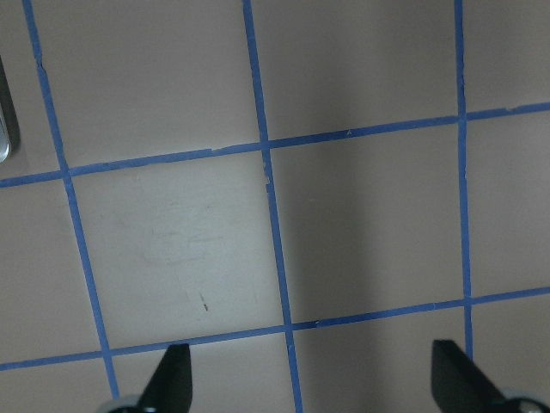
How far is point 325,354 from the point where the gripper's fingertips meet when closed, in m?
0.404

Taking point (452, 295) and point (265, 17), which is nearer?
point (265, 17)

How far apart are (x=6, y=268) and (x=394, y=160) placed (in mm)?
499

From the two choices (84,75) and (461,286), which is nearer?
(84,75)

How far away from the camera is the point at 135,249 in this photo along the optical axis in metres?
0.498

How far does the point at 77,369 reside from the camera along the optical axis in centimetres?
52.6

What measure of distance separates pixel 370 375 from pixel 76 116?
50.0 cm

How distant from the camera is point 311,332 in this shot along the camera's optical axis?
1.738 feet

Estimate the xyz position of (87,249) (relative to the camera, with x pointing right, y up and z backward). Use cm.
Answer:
(-23.6, -5.2, -49.6)

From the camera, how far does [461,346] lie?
543mm

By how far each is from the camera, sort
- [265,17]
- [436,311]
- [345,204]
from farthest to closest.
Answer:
1. [436,311]
2. [345,204]
3. [265,17]

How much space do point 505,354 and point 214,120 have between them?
1.644 ft

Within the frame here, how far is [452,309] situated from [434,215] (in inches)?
5.22

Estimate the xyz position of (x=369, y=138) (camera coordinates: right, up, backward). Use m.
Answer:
(0.112, 0.085, -0.484)

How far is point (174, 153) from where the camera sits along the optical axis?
47.8cm

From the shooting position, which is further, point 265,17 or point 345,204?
point 345,204

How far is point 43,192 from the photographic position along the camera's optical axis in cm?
47.9

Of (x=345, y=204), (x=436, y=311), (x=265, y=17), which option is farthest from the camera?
(x=436, y=311)

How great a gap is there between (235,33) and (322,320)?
37.1cm

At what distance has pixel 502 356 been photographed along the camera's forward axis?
21.61 inches

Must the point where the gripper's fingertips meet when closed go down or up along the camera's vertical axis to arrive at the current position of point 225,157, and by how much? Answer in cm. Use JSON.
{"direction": "up", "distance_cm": 11.8}

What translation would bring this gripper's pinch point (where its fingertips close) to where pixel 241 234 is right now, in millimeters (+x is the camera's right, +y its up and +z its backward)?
(-58, 24, -340)

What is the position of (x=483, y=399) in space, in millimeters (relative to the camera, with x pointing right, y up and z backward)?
(57, -53, -109)

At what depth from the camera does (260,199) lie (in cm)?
49.3

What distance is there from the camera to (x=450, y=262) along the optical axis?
519mm

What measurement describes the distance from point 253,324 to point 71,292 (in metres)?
0.234

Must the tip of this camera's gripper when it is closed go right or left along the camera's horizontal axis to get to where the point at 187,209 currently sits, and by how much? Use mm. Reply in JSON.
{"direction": "left", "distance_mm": 123}
